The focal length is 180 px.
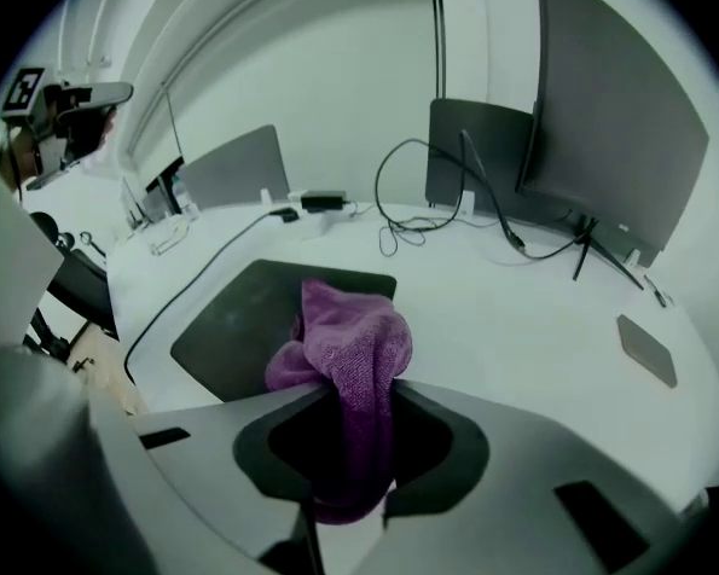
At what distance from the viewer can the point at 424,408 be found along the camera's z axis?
66mm

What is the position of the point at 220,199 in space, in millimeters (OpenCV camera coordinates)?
(-633, -396, 669)

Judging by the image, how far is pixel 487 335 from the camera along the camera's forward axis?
0.172 meters

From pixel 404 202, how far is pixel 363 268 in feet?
1.864

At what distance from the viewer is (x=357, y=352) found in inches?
3.79

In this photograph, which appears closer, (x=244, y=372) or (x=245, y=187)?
(x=244, y=372)

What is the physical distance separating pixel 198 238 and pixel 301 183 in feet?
1.766

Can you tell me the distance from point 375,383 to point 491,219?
1.610 feet

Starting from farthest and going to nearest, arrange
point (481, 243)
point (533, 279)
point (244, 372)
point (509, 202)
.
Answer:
1. point (509, 202)
2. point (481, 243)
3. point (533, 279)
4. point (244, 372)

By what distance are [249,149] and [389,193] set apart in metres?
0.548

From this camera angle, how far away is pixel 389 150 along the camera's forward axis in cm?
58.3

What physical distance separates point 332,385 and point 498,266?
11.89 inches

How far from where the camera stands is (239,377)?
15.3 cm

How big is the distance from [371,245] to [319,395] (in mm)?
272

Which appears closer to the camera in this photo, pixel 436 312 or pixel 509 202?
pixel 436 312

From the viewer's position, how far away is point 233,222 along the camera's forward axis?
505mm

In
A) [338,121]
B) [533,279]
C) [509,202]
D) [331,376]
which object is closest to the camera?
[331,376]

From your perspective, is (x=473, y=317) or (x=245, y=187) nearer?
(x=473, y=317)

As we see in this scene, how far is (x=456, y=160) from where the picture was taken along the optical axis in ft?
1.076

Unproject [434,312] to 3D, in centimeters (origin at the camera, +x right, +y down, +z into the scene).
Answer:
(8.7, 2.9, 20.2)

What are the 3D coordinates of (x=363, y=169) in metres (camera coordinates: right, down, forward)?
(0.013, -0.481, 0.668)

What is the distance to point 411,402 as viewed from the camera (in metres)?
0.074

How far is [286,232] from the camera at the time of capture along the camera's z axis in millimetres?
352
